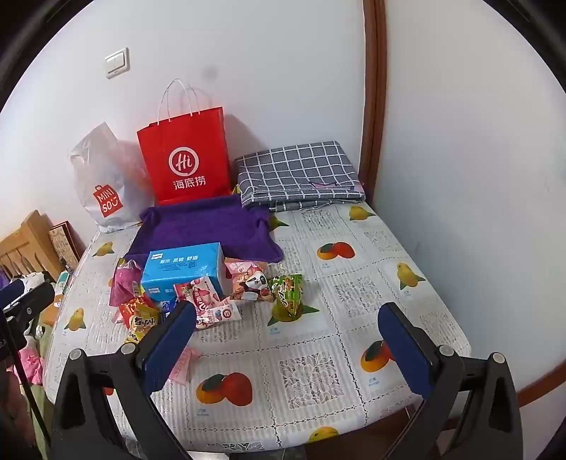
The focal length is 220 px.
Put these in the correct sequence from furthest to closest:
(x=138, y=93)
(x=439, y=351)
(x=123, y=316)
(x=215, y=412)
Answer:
(x=138, y=93)
(x=123, y=316)
(x=215, y=412)
(x=439, y=351)

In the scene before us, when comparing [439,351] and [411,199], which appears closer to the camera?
[439,351]

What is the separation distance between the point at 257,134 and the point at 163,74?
1.189 feet

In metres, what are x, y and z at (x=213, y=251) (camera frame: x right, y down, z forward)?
(-0.133, 0.019, 0.379)

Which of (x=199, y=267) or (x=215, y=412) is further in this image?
(x=199, y=267)

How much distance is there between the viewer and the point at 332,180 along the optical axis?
60.8cm

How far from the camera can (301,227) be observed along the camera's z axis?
52.1cm

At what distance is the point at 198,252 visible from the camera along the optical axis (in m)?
0.38

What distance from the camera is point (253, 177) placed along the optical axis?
577 mm

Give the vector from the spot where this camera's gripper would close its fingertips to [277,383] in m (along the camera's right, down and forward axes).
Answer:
(-0.015, 0.161, 0.128)

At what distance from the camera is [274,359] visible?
0.933ft

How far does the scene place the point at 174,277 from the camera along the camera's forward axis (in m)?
0.33

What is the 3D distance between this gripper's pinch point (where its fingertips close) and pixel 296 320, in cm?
22.5

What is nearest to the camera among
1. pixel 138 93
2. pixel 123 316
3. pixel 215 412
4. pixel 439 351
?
pixel 439 351

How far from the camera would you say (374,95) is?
54.4cm

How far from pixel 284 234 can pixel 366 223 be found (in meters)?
0.21

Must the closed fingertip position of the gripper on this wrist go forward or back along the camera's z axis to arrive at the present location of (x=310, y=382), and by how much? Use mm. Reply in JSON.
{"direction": "forward", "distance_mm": 127}

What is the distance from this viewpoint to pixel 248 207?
526 mm

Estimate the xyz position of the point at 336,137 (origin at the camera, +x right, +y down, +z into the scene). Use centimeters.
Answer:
(16.6, -34.6, 66.1)

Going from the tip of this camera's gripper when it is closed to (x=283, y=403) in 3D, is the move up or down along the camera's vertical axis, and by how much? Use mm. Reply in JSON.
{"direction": "down", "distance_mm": 182}

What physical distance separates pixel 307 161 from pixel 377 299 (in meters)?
0.46

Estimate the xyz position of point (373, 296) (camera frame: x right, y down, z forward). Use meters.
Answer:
(0.152, 0.099, 0.359)

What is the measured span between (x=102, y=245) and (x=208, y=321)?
1.565 feet

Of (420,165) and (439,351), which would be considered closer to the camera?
(439,351)

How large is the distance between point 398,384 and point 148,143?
2.359ft

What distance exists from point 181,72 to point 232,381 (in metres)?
0.73

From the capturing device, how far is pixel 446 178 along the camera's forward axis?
0.41 m
